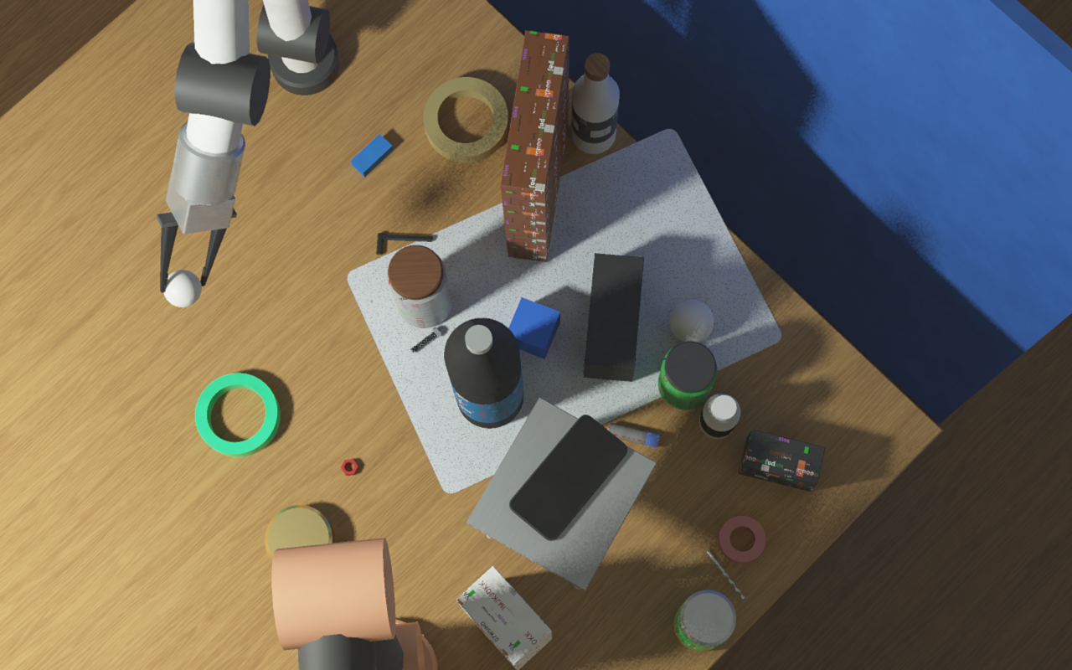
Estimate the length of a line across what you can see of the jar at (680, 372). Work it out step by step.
True span ≈ 6.7 cm
Endpoints: (662, 365), (712, 385)
Span in pixels = √((712 - 662)² + (385 - 365)²) = 54 px
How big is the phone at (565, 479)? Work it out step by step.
True span ≈ 14.5 cm
Endpoints: (528, 525), (607, 430)
Span in pixels = √((607 - 528)² + (525 - 430)²) = 124 px
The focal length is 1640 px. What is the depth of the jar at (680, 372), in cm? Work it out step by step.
Depth = focal length × true span / span in pixels = 1640 × 6.7 / 54 = 203.5 cm
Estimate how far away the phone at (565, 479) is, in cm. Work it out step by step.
Depth = focal length × true span / span in pixels = 1640 × 14.5 / 124 = 191.8 cm
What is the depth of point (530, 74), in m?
1.924
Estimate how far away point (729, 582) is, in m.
2.062
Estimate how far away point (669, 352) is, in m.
2.027
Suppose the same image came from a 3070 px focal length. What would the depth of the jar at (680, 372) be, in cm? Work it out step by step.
Depth = focal length × true span / span in pixels = 3070 × 6.7 / 54 = 380.9 cm
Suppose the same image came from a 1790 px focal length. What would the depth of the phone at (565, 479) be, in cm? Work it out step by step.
Depth = focal length × true span / span in pixels = 1790 × 14.5 / 124 = 209.3 cm
